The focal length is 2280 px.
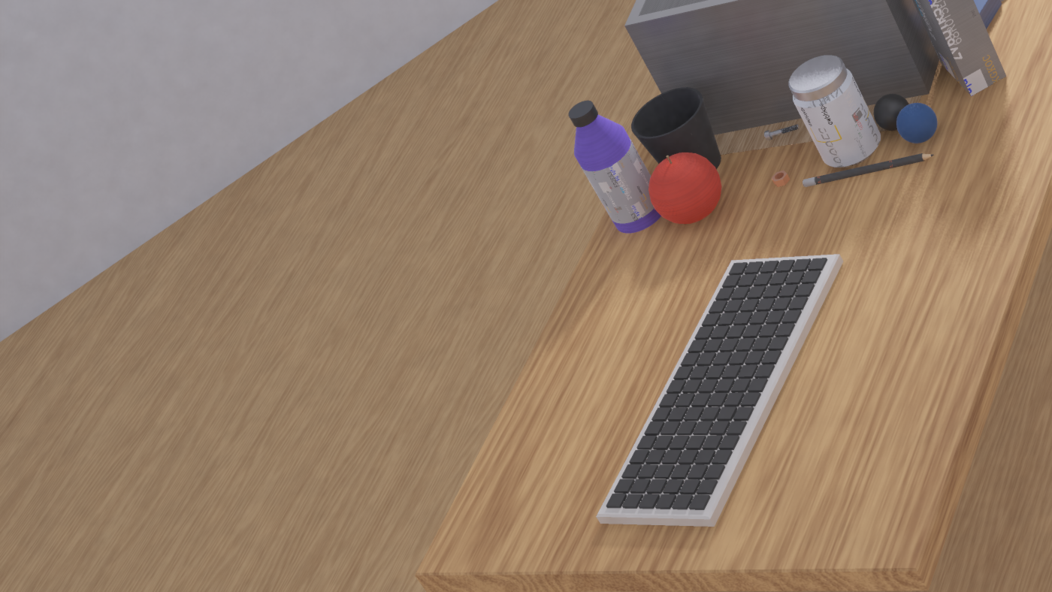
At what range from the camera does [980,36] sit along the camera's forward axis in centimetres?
240.2

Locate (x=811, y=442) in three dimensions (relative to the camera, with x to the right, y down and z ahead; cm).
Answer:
(26.8, 13.8, 214.0)

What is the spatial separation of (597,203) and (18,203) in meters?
1.353

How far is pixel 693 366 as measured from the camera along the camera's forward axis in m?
2.286

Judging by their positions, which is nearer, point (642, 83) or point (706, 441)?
point (706, 441)

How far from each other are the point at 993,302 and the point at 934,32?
0.395 metres

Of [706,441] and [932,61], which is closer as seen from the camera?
[706,441]

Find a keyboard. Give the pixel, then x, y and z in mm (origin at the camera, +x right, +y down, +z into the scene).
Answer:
[720,393], at (191, 95, 2230)

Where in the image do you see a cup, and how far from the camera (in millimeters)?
(676, 125), 2588 millimeters

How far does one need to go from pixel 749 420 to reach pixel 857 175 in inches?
14.57

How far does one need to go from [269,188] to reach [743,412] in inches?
112.84

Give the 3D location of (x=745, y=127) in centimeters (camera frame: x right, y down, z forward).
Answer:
(25.0, -19.2, 259.2)

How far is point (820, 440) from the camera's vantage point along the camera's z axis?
2.136 meters

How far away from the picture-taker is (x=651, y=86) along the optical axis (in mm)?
4505

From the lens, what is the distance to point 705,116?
252.6cm

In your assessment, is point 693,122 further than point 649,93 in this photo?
No

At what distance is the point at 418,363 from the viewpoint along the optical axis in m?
4.153

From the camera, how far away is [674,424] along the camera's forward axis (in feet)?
7.308

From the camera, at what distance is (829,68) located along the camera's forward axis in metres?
2.398
